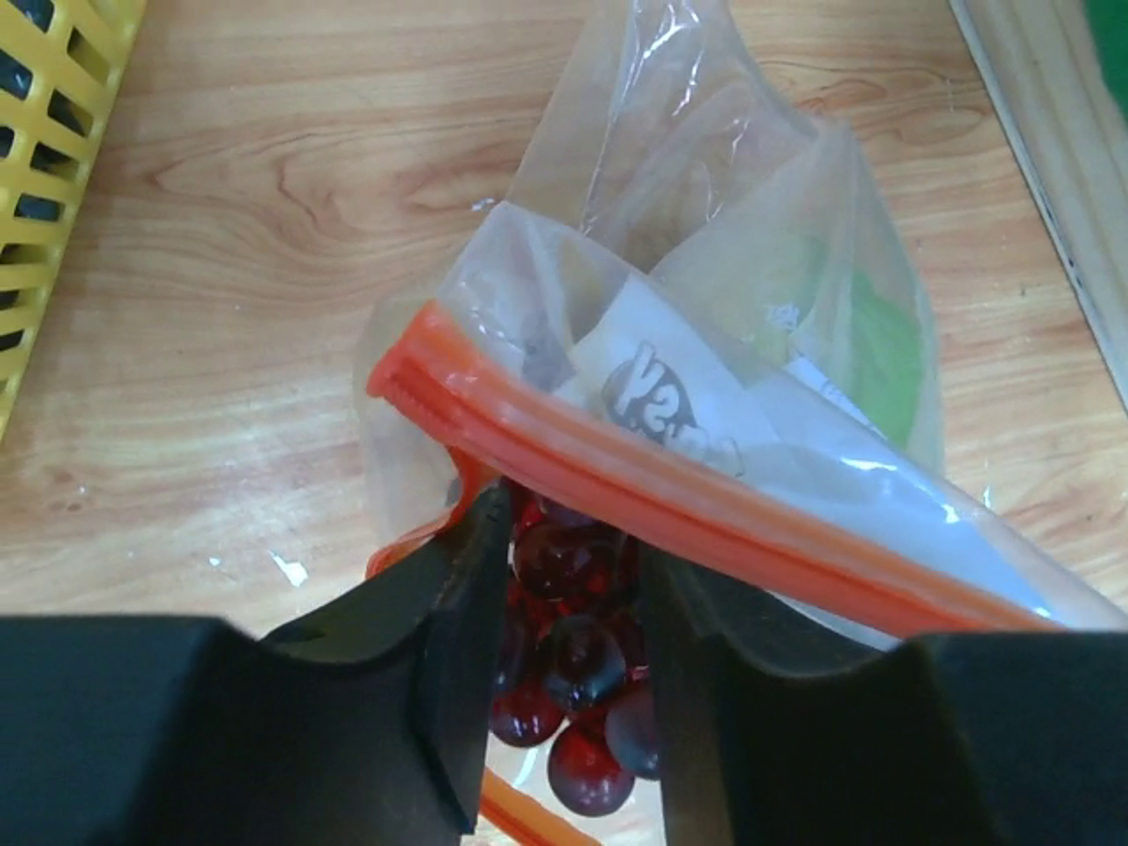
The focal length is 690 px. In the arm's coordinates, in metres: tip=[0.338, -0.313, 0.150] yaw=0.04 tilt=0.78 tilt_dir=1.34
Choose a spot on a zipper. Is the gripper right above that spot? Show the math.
Zipper: pixel (596, 467)
Spot straight below the gripper: (571, 514)
Offset right in the picture ≈ -0.005 m (as if seen from straight overhead; perspective puts the point's pixel right of the landing spot)
Offset up in the picture ≈ 0.017 m
Picture right, in the arm's axes = (cos(yaw), sin(yaw)) = (cos(0.04), sin(0.04)) = (0.999, 0.040)
Picture up, in the arm's axes = (-sin(yaw), cos(yaw)) = (-0.040, 0.999)
Move = offset right × picture right + offset up × picture up = -0.005 × (0.999, 0.040) + 0.017 × (-0.040, 0.999) = (-0.006, 0.017) m
New position = tip + move = (0.338, -0.313) + (-0.006, 0.017) = (0.332, -0.296) m
Length of the move = √((-0.006)² + 0.017²) = 0.018 m
Lined up (within 0.02 m)? 0.018 < 0.02, so yes
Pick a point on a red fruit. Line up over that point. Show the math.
Red fruit: pixel (589, 783)
Spot straight below the gripper: (571, 514)
Offset right in the picture ≈ -0.001 m
Offset up in the picture ≈ -0.048 m
Picture right, in the arm's axes = (cos(yaw), sin(yaw)) = (cos(0.04), sin(0.04)) = (0.999, 0.040)
Picture up, in the arm's axes = (-sin(yaw), cos(yaw)) = (-0.040, 0.999)
Move = offset right × picture right + offset up × picture up = -0.001 × (0.999, 0.040) + (-0.048) × (-0.040, 0.999) = (0.001, -0.048) m
New position = tip + move = (0.338, -0.313) + (0.001, -0.048) = (0.339, -0.361) m
Length of the move = √(0.001² + (-0.048)²) = 0.048 m
Already lined up (within 0.02 m)? 0.048 ≥ 0.02, so no
